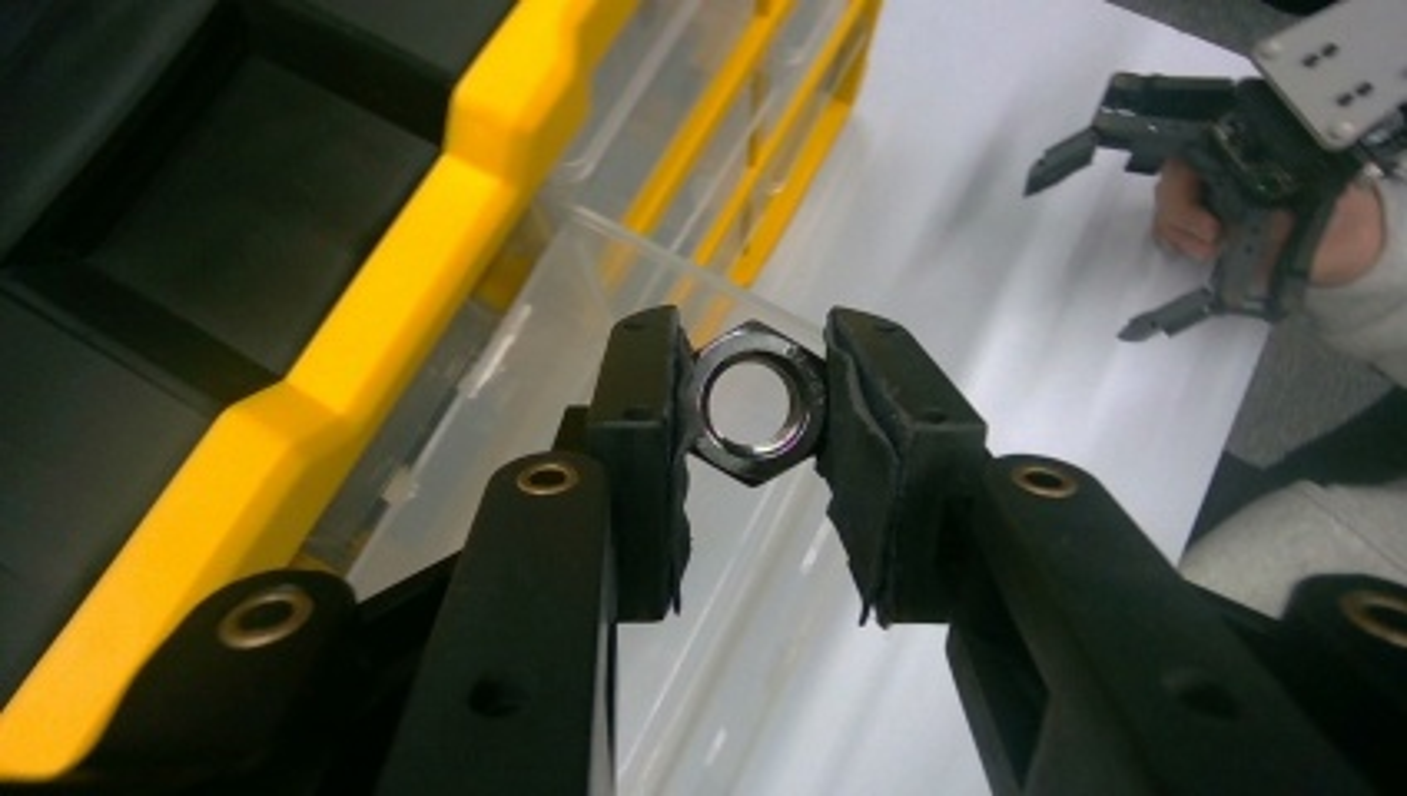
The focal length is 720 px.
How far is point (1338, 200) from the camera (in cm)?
33.0
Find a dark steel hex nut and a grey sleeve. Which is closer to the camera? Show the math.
Dark steel hex nut: at (754, 343), depth ~ 11.0 cm
Grey sleeve: at (1355, 310), depth ~ 39.0 cm
Compare the depths: 11.0 < 39.0
Closer: dark steel hex nut
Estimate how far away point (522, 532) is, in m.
0.070
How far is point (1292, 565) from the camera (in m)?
0.431
